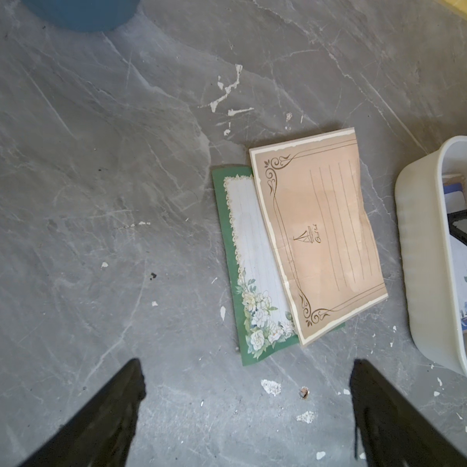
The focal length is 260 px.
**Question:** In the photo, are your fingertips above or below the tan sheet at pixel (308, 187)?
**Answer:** Below.

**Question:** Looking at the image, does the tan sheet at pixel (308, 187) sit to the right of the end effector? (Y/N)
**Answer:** Y.

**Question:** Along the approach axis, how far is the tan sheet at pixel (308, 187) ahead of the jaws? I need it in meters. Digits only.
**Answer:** 0.197

